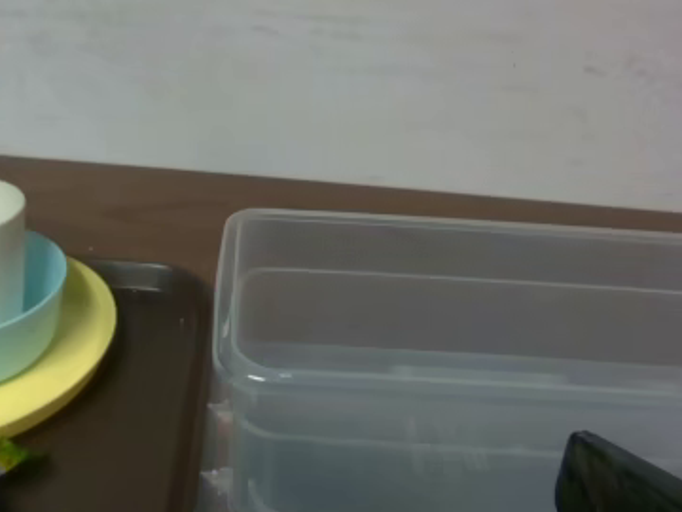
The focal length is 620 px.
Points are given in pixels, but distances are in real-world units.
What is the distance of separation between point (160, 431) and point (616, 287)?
26.2 centimetres

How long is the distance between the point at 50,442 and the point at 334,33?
15.95 inches

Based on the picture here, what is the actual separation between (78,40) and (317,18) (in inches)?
8.36

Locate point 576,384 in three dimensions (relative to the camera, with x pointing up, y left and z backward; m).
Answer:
(-0.078, -0.140, -0.397)

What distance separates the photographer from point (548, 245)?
0.346 metres

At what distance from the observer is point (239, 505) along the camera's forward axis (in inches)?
10.23

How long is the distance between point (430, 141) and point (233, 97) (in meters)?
0.187

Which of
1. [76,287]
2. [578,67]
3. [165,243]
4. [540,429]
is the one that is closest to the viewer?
[540,429]

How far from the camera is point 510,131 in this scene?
0.595m

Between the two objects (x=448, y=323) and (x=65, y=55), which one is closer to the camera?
(x=448, y=323)

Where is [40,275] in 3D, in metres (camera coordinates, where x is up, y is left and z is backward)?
(-0.011, 0.174, -0.335)

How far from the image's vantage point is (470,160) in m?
0.606

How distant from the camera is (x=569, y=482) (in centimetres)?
10.2

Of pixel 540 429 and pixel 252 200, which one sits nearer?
pixel 540 429

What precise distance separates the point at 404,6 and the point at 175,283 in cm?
30.6

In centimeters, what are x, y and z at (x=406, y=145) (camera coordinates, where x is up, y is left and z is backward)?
(10.3, -5.8, -59.4)

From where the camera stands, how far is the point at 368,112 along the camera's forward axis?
57.6 centimetres

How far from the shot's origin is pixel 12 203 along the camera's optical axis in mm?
311

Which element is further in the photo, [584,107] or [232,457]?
[584,107]

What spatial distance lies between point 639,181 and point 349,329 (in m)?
0.394

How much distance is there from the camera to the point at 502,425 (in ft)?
0.770

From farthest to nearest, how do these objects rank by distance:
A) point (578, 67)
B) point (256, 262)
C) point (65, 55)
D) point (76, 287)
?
point (578, 67) → point (65, 55) → point (76, 287) → point (256, 262)

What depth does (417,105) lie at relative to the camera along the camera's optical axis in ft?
1.888
